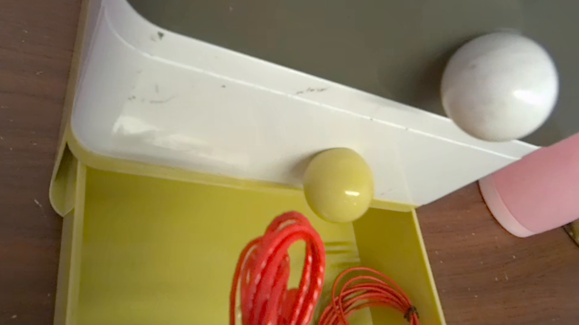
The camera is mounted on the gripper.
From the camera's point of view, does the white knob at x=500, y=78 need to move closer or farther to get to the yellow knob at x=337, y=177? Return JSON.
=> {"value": "farther"}
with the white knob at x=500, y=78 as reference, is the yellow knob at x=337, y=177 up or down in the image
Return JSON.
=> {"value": "down"}
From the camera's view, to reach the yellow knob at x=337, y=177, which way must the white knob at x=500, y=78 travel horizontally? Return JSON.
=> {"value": "left"}
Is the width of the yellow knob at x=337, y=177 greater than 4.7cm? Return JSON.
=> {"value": false}
